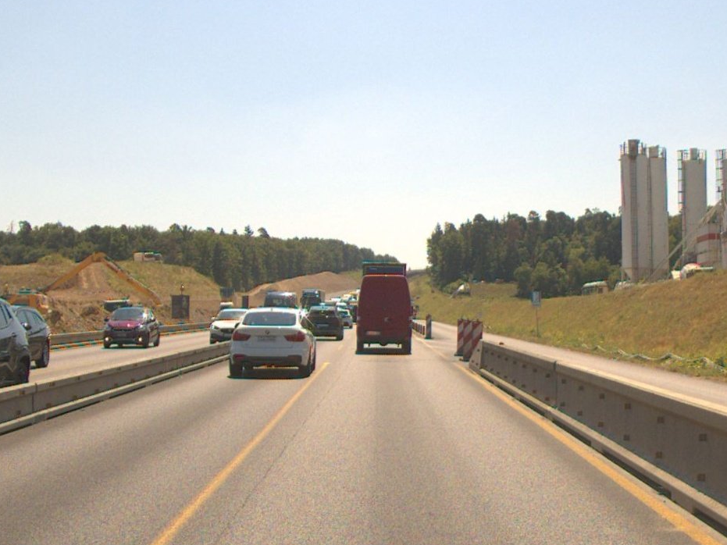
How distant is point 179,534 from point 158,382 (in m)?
17.3

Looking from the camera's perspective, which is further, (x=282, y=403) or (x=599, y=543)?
(x=282, y=403)

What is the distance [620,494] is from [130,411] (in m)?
9.96

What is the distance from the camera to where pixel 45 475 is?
11637 mm

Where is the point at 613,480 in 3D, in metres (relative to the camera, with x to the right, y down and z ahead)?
(2.26, 1.80, 11.28)

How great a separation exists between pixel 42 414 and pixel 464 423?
18.4ft

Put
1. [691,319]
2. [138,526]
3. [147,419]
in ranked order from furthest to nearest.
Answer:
[691,319]
[147,419]
[138,526]

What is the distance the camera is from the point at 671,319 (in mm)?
54872

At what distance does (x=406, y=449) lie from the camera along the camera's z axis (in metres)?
13.7

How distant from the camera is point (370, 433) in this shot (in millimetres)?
15585

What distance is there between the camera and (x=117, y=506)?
32.1ft

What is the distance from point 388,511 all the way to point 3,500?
3.12 metres

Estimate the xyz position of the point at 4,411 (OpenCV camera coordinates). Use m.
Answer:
(-4.35, 1.60, 15.43)

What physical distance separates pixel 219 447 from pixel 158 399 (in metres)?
7.25

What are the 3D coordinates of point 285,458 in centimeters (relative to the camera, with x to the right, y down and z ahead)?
(-79, 181, 1284)

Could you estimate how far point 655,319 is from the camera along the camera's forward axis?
57908mm

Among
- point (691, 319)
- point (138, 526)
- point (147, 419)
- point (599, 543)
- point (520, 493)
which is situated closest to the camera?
point (599, 543)

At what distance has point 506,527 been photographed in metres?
8.83

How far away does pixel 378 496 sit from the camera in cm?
1023

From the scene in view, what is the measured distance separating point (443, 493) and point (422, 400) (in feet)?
33.6

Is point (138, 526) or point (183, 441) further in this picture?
point (183, 441)

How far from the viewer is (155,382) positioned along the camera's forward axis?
25169 mm

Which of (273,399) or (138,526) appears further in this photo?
(273,399)
